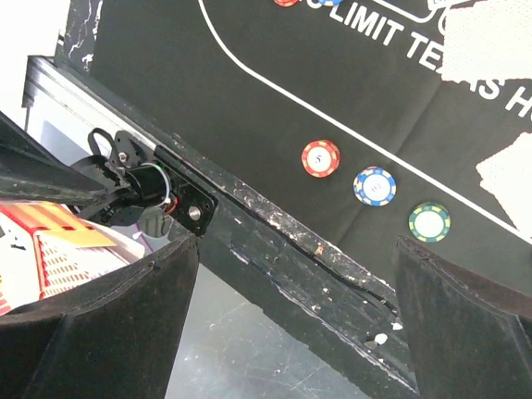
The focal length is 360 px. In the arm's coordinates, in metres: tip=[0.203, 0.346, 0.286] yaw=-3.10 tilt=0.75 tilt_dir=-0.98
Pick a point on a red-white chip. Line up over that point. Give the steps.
Red-white chip: at (321, 157)
Spot straight below the gripper: (405, 160)
Error right in the image ≈ -0.088 m
Error up in the image ≈ 0.000 m
Image right, in the arm's axes = (cos(yaw), sin(yaw)) = (cos(-3.10), sin(-3.10)) = (-0.999, -0.042)
Image up, in the arm's axes = (-sin(yaw), cos(yaw)) = (0.042, -0.999)
Move = error right × image right + error up × image up = -0.088 × (-0.999, -0.042) + 0.000 × (0.042, -0.999) = (0.088, 0.004) m
Target = tip + move = (0.203, 0.346) + (0.088, 0.004) = (0.291, 0.350) m
Distance to move = √(0.088² + 0.004²) = 0.088 m
Lined up already (within 0.02 m)? 0.088 ≥ 0.02, so no
